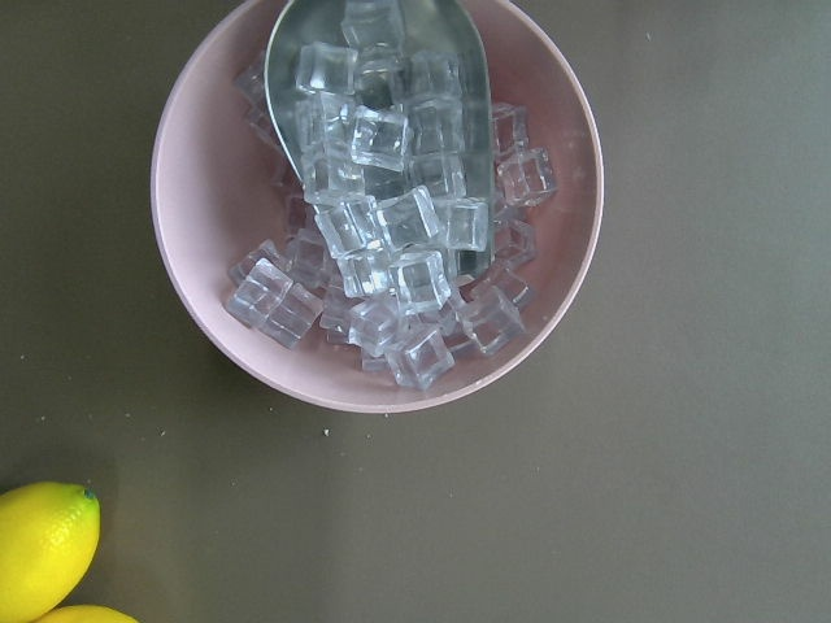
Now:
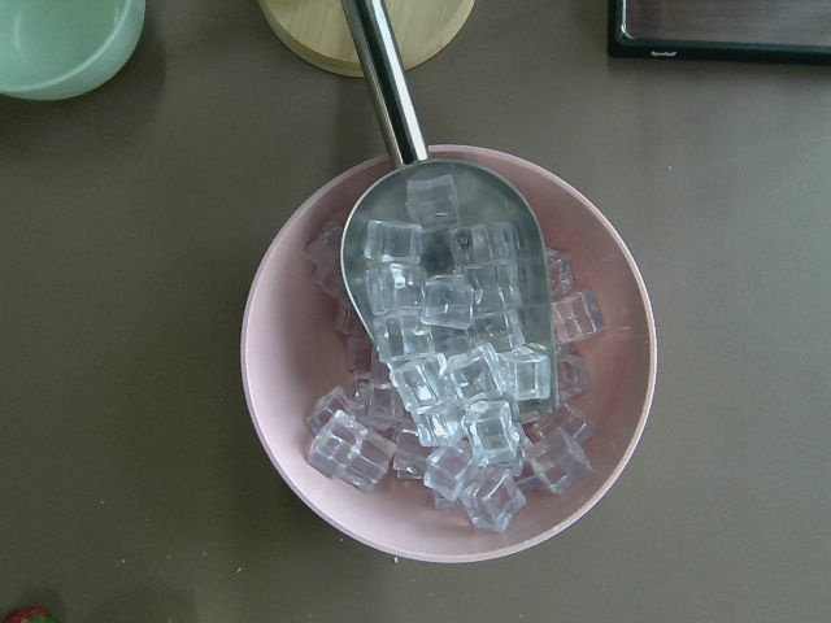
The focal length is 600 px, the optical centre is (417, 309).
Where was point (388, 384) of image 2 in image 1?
[319, 235]
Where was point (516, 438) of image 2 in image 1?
[447, 293]
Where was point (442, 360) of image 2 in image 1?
[371, 203]
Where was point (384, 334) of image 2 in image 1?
[312, 174]
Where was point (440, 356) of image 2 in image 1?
[370, 198]
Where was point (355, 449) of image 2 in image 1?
[278, 299]
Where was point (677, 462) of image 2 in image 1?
[625, 350]
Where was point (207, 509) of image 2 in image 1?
[131, 369]
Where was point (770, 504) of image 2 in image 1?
[717, 398]
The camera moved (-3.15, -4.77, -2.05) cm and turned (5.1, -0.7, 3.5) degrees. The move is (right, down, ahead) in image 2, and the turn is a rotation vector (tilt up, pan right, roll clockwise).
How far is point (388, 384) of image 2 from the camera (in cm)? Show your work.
In image 1: (319, 235)
Lens distortion: small
Corrected for the turn = (319, 235) rotated by (-5.1, 0.7, -3.5) degrees = (324, 295)
Disparity in y = 295 − 384 = -89 px
Pixels from centre = 295 − 309 = -14 px
Depth = (focal length × move down − pixels from centre × move ahead) ÷ disparity = (600 × (-4.77) − (-14) × (-2.05)) ÷ (-89) = (-2862 − 28.7) ÷ (-89) = -2890.7 ÷ (-89) = 32.5 cm
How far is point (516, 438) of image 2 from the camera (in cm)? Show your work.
In image 1: (447, 293)
Lens distortion: small
Corrected for the turn = (447, 293) rotated by (-5.1, 0.7, -3.5) degrees = (455, 344)
Disparity in y = 344 − 438 = -94 px
Pixels from centre = 344 − 309 = 35 px
Depth = (focal length × move down − pixels from centre × move ahead) ÷ disparity = (600 × (-4.77) − 35 × (-2.05)) ÷ (-94) = (-2862 − (-71.75)) ÷ (-94) = -2790.25 ÷ (-94) = 29.7 cm
